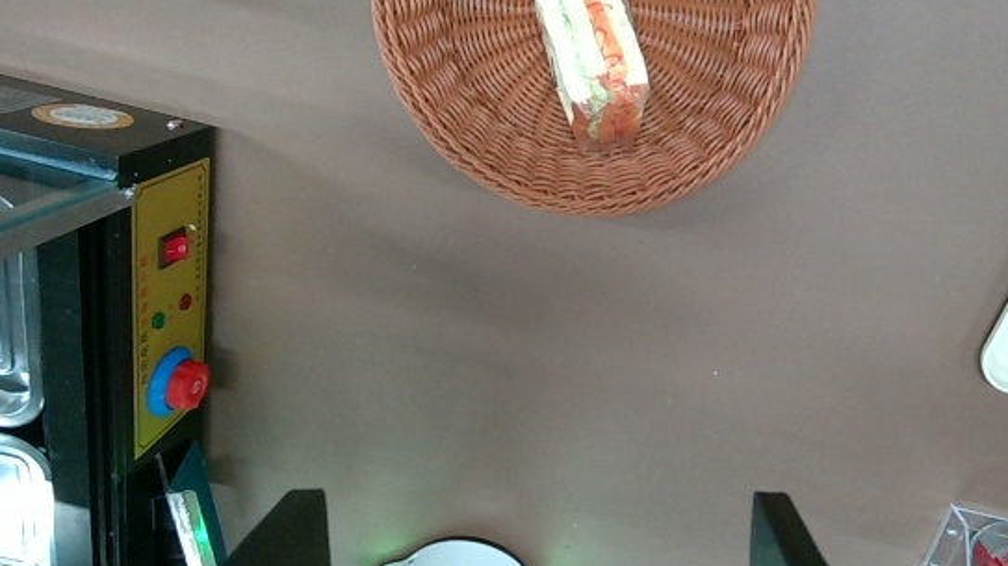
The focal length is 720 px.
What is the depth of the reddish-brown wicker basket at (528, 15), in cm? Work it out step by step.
Actual span ≈ 29.1 cm
Edges: (374, 15), (812, 15)
Apparent span = 812 - 374 = 438 px
Depth = focal length * actual span / apparent span = 720 * 29.1 / 438 = 47.8 cm
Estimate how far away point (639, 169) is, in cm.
53.5
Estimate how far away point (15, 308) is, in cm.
52.7
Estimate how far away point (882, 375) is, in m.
0.621
